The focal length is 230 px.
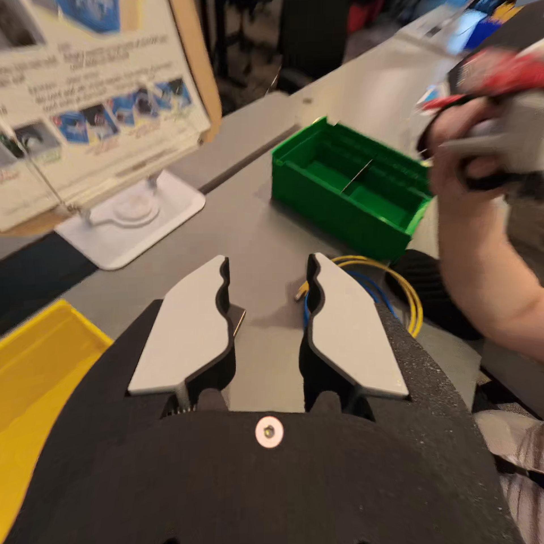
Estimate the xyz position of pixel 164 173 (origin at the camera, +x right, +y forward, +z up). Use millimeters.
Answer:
(-229, 486, 210)

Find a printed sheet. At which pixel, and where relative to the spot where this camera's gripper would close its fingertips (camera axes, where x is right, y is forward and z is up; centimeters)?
(88,103), offset (-19.2, 9.7, 16.9)

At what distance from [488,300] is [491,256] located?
0.08 metres

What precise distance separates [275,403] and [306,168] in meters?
0.51

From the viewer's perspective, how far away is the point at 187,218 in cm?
43.4

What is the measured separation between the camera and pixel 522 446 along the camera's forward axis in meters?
0.33

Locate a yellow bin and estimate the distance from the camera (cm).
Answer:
(44, 368), 25.6 cm

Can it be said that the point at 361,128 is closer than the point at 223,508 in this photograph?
No

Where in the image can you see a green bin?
(338,188)

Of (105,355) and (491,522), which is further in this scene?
(105,355)

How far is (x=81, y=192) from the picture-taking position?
254mm

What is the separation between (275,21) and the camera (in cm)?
332.9

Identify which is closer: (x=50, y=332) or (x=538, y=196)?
(x=538, y=196)

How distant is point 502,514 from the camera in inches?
1.66

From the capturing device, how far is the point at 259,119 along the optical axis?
0.65 m

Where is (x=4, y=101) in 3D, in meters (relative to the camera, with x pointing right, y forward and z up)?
(-0.232, 0.198, 0.148)

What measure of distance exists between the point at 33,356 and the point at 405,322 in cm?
50.2

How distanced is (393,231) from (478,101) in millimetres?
203

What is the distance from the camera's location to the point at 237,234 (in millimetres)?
436

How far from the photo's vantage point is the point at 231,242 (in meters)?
0.43

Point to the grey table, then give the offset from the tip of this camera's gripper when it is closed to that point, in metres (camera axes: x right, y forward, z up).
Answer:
(250, 223), offset (-0.042, 0.310, 0.087)
